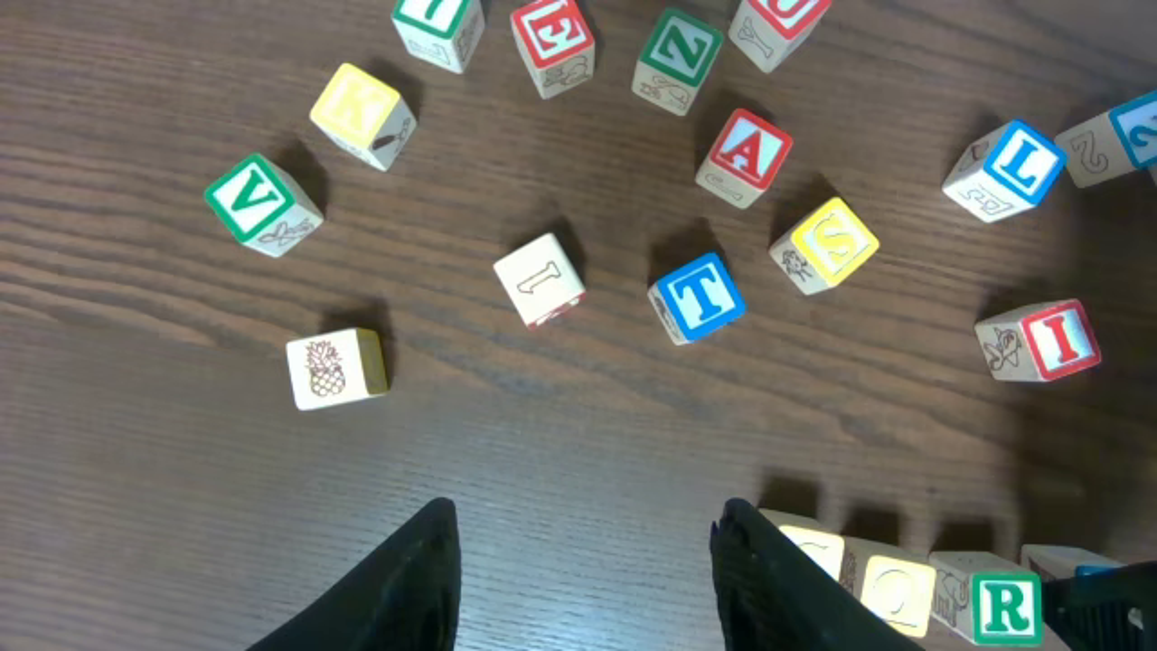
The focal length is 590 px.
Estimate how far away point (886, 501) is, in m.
0.28
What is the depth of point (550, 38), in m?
0.26
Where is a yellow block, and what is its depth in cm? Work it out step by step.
Pixel: (355, 105)
Edges: (336, 134), (372, 77)
Span in pixels = sqrt((372 - 336)**2 + (134 - 77)**2) = 67 px
Real span ~ 3.0 cm
Distance from the camera = focal length * real span / span in pixels = 590 * 3.0 / 67 = 26.4 cm
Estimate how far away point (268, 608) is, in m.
0.27
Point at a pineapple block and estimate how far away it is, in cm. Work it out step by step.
Pixel: (335, 358)
Edges: (329, 332), (343, 402)
Span in pixels = sqrt((343 - 329)**2 + (402 - 332)**2) = 71 px
Real span ~ 3.0 cm
Distance from the camera = focal length * real span / span in pixels = 590 * 3.0 / 71 = 24.9 cm
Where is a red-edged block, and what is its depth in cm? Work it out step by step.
Pixel: (1058, 331)
Edges: (1049, 308), (1073, 373)
Span in pixels = sqrt((1073 - 1049)**2 + (373 - 308)**2) = 69 px
Real span ~ 3.0 cm
Distance from the camera = focal length * real span / span in pixels = 590 * 3.0 / 69 = 25.7 cm
